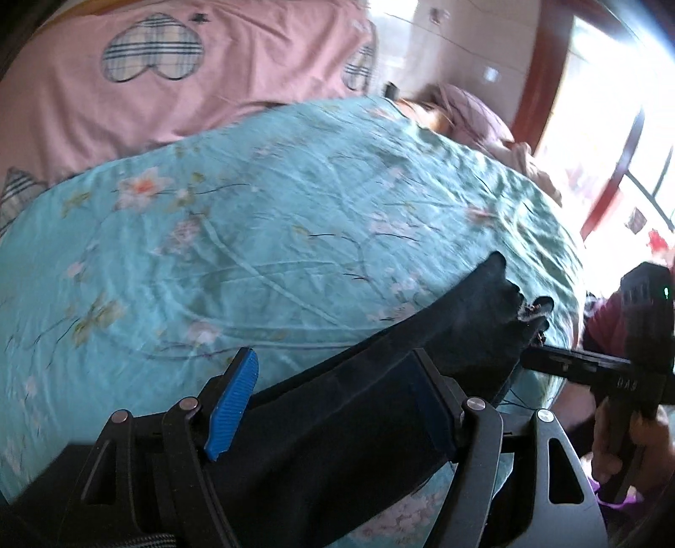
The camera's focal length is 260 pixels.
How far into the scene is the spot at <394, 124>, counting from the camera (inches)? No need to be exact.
Close to 20 in.
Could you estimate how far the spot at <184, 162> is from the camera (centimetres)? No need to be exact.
Looks like 35 cm.
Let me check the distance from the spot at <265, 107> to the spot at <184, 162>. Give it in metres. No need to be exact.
roughly 0.25 m
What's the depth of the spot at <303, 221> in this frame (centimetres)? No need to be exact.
It's 29 cm away.
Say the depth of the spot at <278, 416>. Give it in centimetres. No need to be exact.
15 cm.
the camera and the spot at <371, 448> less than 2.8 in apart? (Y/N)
N
